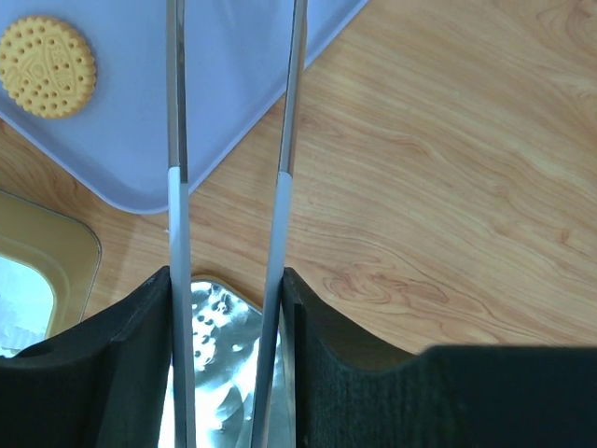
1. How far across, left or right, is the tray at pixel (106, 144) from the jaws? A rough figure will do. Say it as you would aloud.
seven centimetres left
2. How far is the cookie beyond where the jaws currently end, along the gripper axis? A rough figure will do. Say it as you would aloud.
eleven centimetres
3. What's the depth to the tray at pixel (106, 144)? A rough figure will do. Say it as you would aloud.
twenty-two centimetres
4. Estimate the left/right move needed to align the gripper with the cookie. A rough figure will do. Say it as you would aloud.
nine centimetres left
